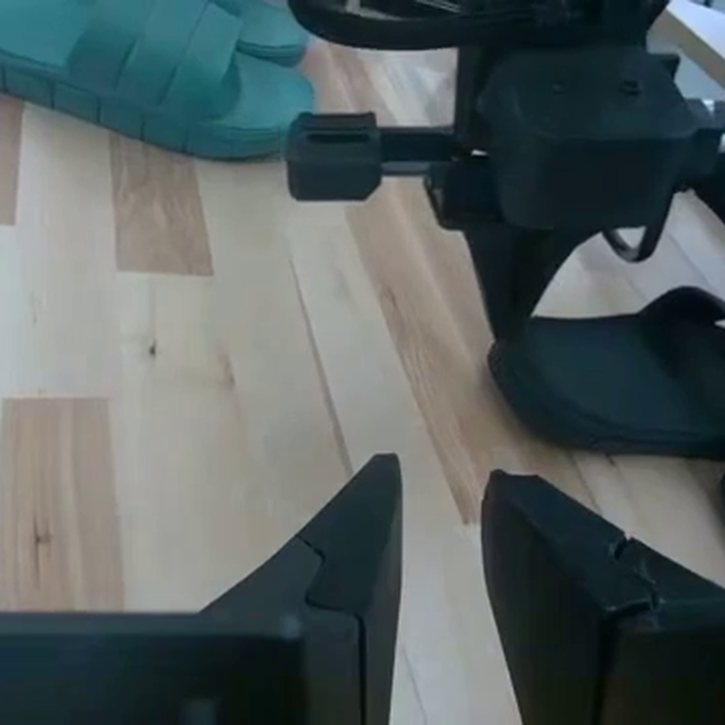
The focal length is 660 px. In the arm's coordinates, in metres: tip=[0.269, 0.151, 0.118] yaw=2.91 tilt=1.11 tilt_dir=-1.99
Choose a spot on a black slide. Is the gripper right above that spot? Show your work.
Black slide: at (655, 381)
Where the gripper would land: (255, 693)
Gap right in the picture ~ 0.203 m
Gap up in the picture ~ 0.177 m
Picture right, in the arm's axes = (cos(yaw), sin(yaw)) = (cos(2.91), sin(2.91)) = (-0.973, 0.230)
Picture up, in the arm's axes = (-sin(yaw), cos(yaw)) = (-0.230, -0.973)
Move = gap right * picture right + gap up * picture up = 0.203 * (-0.973, 0.230) + 0.177 * (-0.230, -0.973) = (-0.238, -0.126) m
Goal = tip + move = (0.269, 0.151) + (-0.238, -0.126) = (0.031, 0.025) m
Length of the move = sqrt((-0.238)**2 + (-0.126)**2) = 0.269 m
Lined up (within 0.02 m)? 0.269 >= 0.02, so no
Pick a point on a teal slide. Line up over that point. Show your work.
Teal slide: at (164, 69)
Where the gripper would land: (255, 693)
Gap right in the picture ~ -0.096 m
Gap up in the picture ~ 0.295 m
Picture right, in the arm's axes = (cos(yaw), sin(yaw)) = (cos(2.91), sin(2.91)) = (-0.973, 0.230)
Picture up, in the arm's axes = (-sin(yaw), cos(yaw)) = (-0.230, -0.973)
Move = gap right * picture right + gap up * picture up = -0.096 * (-0.973, 0.230) + 0.295 * (-0.230, -0.973) = (0.026, -0.309) m
Goal = tip + move = (0.269, 0.151) + (0.026, -0.309) = (0.295, -0.158) m
Length of the move = sqrt(0.026**2 + (-0.309)**2) = 0.310 m
Lined up before moving (within 0.02 m)? 0.310 >= 0.02, so no
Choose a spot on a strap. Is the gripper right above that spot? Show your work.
Strap: at (687, 303)
Where the gripper would land: (255, 693)
Gap right in the picture ~ 0.236 m
Gap up in the picture ~ 0.240 m
Picture right, in the arm's axes = (cos(yaw), sin(yaw)) = (cos(2.91), sin(2.91)) = (-0.973, 0.230)
Picture up, in the arm's axes = (-sin(yaw), cos(yaw)) = (-0.230, -0.973)
Move = gap right * picture right + gap up * picture up = 0.236 * (-0.973, 0.230) + 0.240 * (-0.230, -0.973) = (-0.285, -0.179) m
Goal = tip + move = (0.269, 0.151) + (-0.285, -0.179) = (-0.016, -0.028) m
Length of the move = sqrt((-0.285)**2 + (-0.179)**2) = 0.337 m
Lined up (within 0.02 m)? 0.337 >= 0.02, so no
